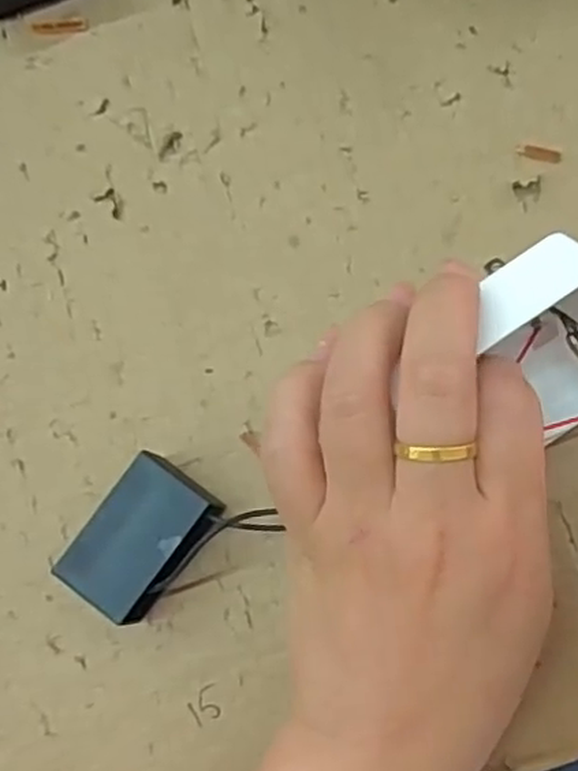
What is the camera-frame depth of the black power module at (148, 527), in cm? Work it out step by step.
Edge pixels: (188, 476), (89, 605)
True span parallel to the image plane ≈ 5.2 cm
Span in the image = √((188 - 89)² + (605 - 476)²) = 163 px
Focal length ≈ 760 px
Depth = focal length × true span / span in the image = 760 × 5.2 / 163 = 24.2 cm
